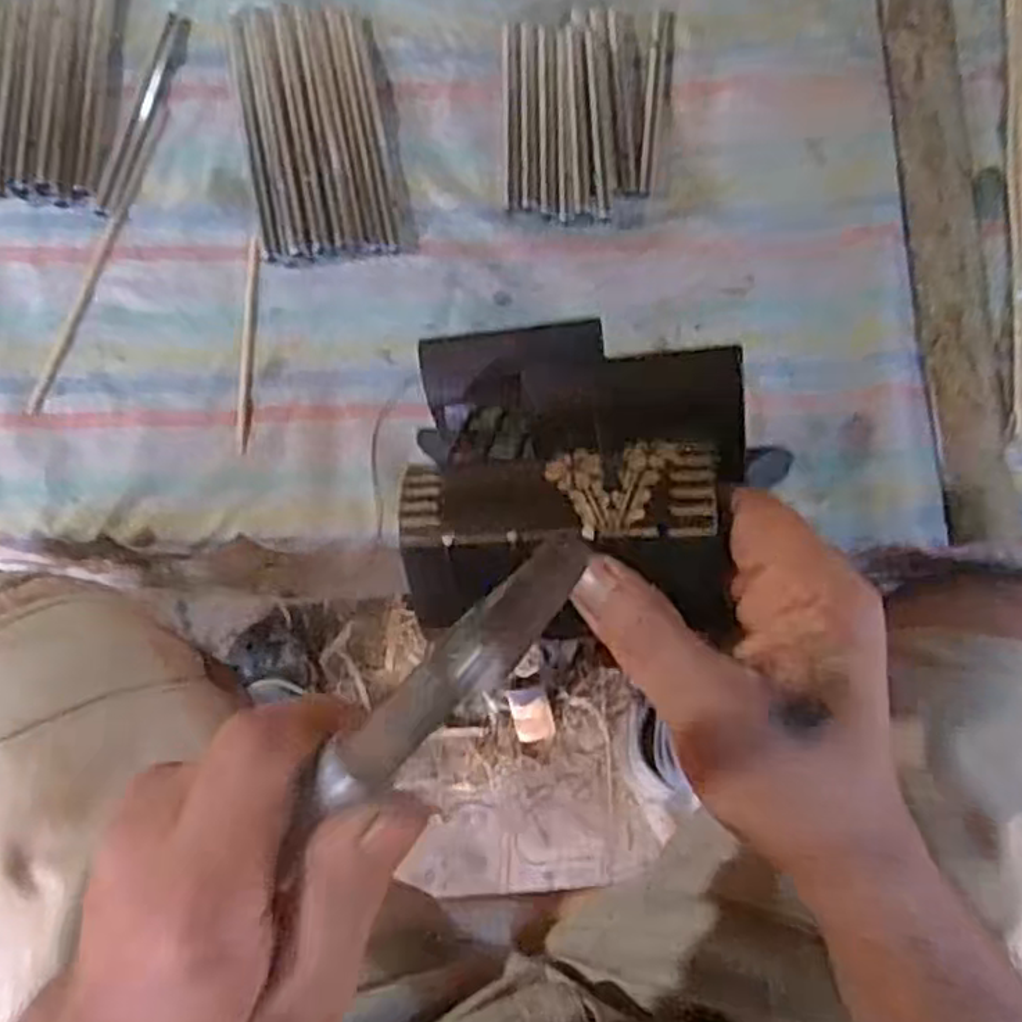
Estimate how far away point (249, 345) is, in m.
0.44
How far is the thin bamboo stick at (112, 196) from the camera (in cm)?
44.7
